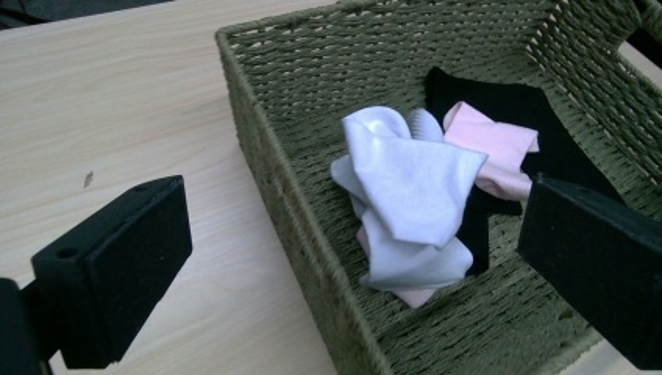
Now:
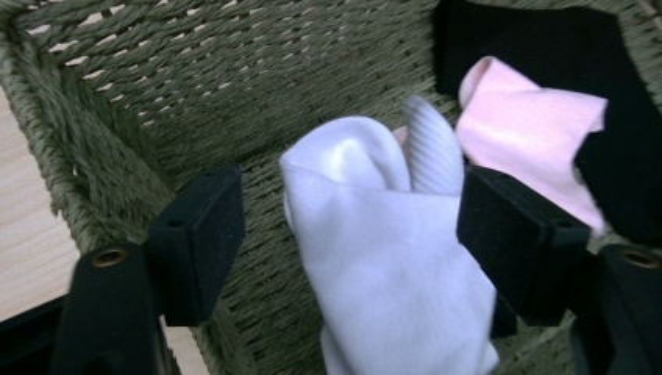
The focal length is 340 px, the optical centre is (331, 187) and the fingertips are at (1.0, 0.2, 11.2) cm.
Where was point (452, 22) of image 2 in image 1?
[436, 85]
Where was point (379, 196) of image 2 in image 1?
[396, 140]
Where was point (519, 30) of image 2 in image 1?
[480, 92]
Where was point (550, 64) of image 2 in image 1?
[500, 111]
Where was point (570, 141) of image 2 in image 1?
[517, 154]
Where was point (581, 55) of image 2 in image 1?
[521, 108]
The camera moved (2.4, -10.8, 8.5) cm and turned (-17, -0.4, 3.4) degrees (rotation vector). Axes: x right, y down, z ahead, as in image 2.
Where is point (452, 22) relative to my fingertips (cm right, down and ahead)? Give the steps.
Same point in image 1: (436, 85)
Lens distortion: small
Without the rotation = (436, 85) rotated by (17, 0.4, -3.4) degrees = (445, -48)
Disparity in y = -48 - 22 = -70 px
Pixels from centre = -48 - 187 = -235 px
Depth = (focal length * move down - pixels from centre * move ahead) / disparity = (340 * (-10.8) - (-235) * 8.5) / (-70) = (-3672 - (-1997.5)) / (-70) = -1674.5 / (-70) = 23.9 cm
Right of the camera = (x - centre x) * depth / focal length = (452 - 331) * 23.9 / 340 = 8.5 cm
Down from the camera = (y - centre y) * depth / focal length = (22 - 187) * 23.9 / 340 = -11.6 cm
Offset = (right, down, depth) - fingertips = (8.5, -11.6, 23.9) - (1.0, 0.2, 11.2) = (7.5, -11.8, 12.7) cm
Between the fingers? no
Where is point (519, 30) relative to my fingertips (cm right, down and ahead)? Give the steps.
Same point in image 1: (480, 92)
Lens distortion: small
Without the rotation = (480, 92) rotated by (17, 0.4, -3.4) degrees = (495, -42)
Disparity in y = -42 - 30 = -72 px
Pixels from centre = -42 - 187 = -229 px
Depth = (focal length * move down - pixels from centre * move ahead) / disparity = (340 * (-10.8) - (-229) * 8.5) / (-72) = (-3672 - (-1946.5)) / (-72) = -1725.5 / (-72) = 24.0 cm
Right of the camera ≈ 13.5 cm
Down from the camera ≈ -11.2 cm
Offset = (right, down, depth) - fingertips = (13.5, -11.2, 24.0) - (1.0, 0.2, 11.2) = (12.5, -11.4, 12.8) cm
Between the fingers? no
